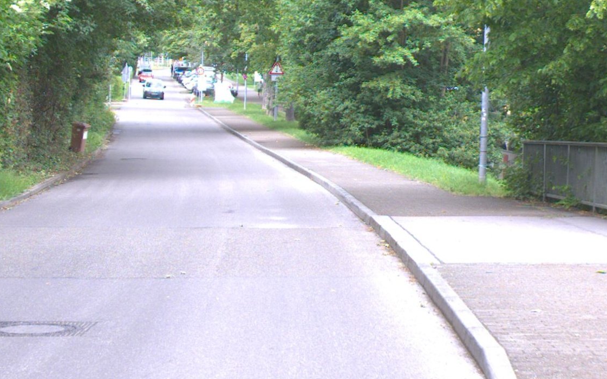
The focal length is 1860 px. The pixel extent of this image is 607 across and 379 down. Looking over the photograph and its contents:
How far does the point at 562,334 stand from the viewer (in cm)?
1172

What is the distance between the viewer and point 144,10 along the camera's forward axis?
44.3 metres

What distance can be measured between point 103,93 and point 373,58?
9.31 m

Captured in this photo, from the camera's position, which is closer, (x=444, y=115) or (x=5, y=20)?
(x=5, y=20)

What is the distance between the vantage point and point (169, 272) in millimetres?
17425

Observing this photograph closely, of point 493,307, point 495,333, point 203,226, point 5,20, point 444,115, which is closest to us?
point 495,333

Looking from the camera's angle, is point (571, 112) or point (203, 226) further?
point (571, 112)

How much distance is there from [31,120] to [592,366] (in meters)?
28.8

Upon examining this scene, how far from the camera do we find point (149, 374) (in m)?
10.7

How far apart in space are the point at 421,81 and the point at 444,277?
44816 millimetres

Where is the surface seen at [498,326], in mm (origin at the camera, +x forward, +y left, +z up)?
(12068, -1272, -889)

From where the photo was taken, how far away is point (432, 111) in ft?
201

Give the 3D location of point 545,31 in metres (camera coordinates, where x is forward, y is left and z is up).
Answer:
(25.36, -3.32, 2.17)

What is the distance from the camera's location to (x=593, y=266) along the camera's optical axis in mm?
16544

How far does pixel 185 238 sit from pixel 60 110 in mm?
22740

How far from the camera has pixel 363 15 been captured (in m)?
62.6

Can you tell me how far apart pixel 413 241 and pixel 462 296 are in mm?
5733

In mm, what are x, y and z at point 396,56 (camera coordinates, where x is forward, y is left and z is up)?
(59489, -2989, 4251)

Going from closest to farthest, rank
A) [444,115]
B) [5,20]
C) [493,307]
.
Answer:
[493,307] → [5,20] → [444,115]

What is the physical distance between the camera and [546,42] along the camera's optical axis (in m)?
25.6

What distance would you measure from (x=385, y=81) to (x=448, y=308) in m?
46.6

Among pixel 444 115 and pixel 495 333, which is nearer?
pixel 495 333

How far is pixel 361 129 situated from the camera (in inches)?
2462
